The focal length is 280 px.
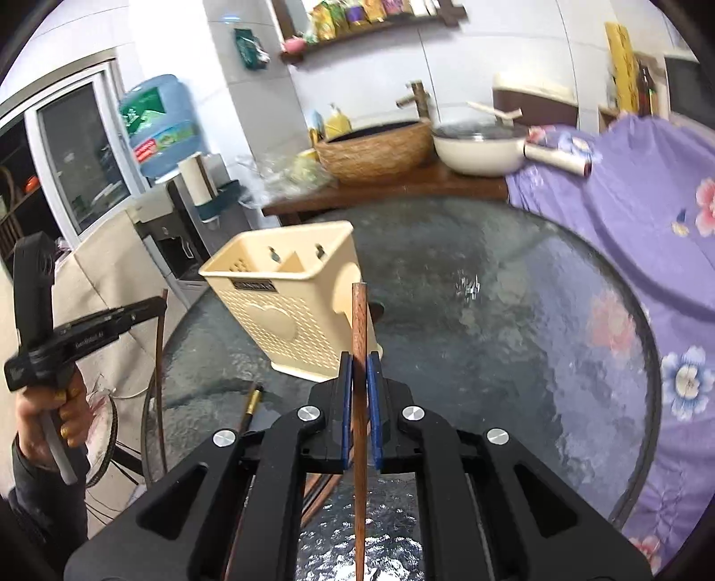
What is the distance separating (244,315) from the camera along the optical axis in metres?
0.255

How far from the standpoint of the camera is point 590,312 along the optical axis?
251 mm

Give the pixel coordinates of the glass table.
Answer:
[514, 322]

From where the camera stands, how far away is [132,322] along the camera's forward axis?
17.4 centimetres

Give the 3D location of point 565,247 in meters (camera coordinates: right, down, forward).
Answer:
(0.341, -0.067, 0.353)

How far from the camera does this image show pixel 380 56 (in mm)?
797

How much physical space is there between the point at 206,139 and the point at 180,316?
0.803m

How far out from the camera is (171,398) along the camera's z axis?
32.3 cm

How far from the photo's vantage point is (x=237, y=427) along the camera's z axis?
0.879 ft

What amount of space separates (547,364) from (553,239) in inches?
10.24

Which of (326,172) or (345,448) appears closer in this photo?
(345,448)

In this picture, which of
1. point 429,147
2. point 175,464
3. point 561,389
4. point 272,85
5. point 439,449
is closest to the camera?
point 439,449

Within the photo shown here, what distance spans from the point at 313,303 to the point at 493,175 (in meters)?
0.651

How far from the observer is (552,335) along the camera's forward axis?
250 mm

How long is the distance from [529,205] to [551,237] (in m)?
0.223

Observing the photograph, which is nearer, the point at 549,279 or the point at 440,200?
the point at 549,279

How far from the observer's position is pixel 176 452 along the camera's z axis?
9.75 inches

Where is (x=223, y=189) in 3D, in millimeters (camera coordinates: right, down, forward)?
(-469, -348, 843)
